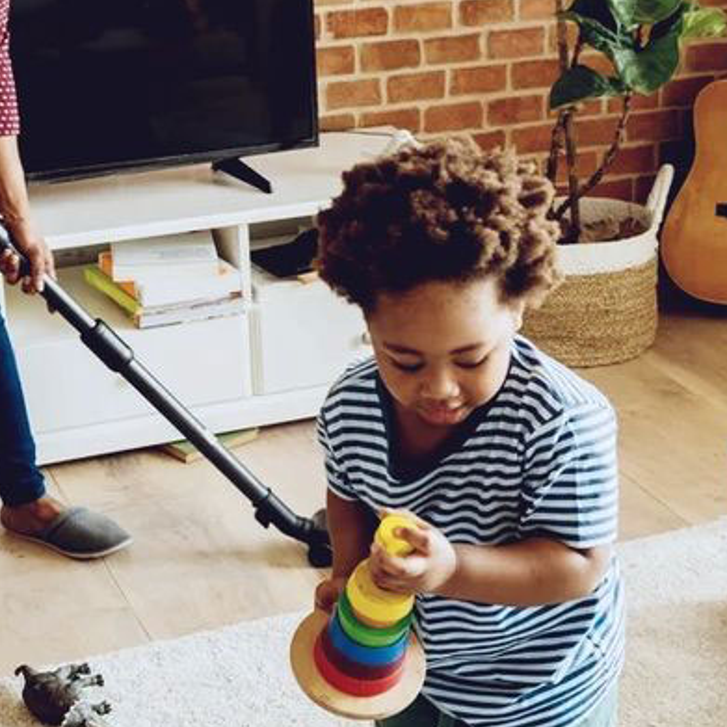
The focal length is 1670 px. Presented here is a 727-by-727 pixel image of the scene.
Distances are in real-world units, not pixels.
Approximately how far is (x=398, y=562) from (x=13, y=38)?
2112 mm

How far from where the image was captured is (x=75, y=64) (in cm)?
322

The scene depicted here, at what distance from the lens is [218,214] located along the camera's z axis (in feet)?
10.6

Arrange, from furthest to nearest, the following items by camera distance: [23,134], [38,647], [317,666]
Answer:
1. [23,134]
2. [38,647]
3. [317,666]

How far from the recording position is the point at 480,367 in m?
1.43

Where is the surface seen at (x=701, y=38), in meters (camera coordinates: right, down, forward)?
(0.78, -0.75, 3.83)

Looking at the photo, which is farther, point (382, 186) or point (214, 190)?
point (214, 190)

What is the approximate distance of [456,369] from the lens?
4.68 feet

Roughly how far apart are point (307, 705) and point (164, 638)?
0.31 m

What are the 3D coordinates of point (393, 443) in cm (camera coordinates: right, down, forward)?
(3, 7, 157)

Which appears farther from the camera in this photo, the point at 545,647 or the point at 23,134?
the point at 23,134

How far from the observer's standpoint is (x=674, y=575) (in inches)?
110

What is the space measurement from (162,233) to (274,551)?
686 millimetres

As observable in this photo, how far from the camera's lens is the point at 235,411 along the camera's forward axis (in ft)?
11.1

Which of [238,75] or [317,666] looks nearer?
[317,666]

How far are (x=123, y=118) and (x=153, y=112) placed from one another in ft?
0.20

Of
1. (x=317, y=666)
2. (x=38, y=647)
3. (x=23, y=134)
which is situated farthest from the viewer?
(x=23, y=134)

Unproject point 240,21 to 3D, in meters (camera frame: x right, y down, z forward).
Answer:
(-0.25, -0.68, 3.33)

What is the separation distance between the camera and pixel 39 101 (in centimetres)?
321

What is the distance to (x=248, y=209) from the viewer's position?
3.27 metres

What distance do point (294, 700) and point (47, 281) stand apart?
775 millimetres

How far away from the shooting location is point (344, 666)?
140cm

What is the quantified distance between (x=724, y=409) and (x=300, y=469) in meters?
0.91
